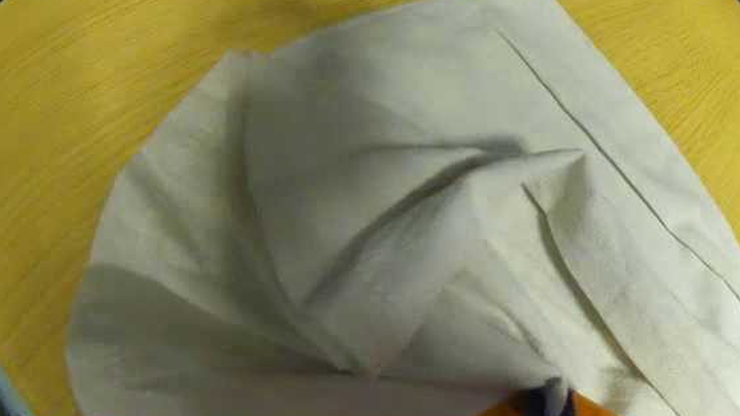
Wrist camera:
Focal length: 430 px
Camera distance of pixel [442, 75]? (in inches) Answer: About 6.7in.
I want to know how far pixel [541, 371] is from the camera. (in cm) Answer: It's 12.6cm away.
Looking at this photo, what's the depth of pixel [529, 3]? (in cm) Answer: 20.4cm, roughly.
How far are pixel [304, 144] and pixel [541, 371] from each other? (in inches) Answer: I get 4.7in.
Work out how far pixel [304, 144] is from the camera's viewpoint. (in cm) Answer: Roughly 14.8cm from the viewpoint.
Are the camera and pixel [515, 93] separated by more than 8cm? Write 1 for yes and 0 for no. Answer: 1
